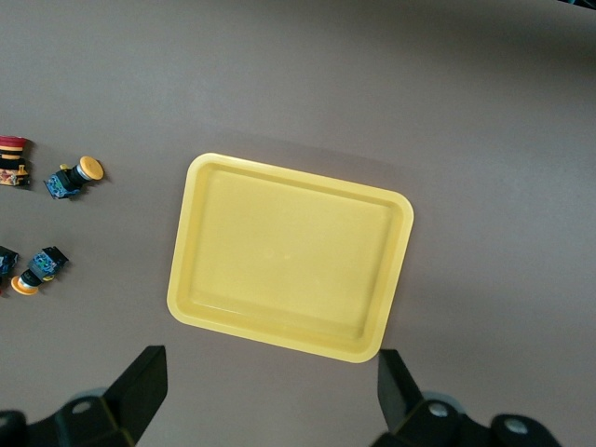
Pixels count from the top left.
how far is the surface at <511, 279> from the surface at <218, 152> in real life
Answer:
19.1 inches
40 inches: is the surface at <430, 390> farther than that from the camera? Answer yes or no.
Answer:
no
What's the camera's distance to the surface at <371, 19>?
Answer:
20.1 inches
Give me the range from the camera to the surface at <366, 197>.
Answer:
21.1 inches
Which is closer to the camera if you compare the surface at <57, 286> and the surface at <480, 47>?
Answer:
the surface at <480, 47>
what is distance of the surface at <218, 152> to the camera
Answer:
21.6 inches
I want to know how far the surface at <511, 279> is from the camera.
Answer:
21.4 inches
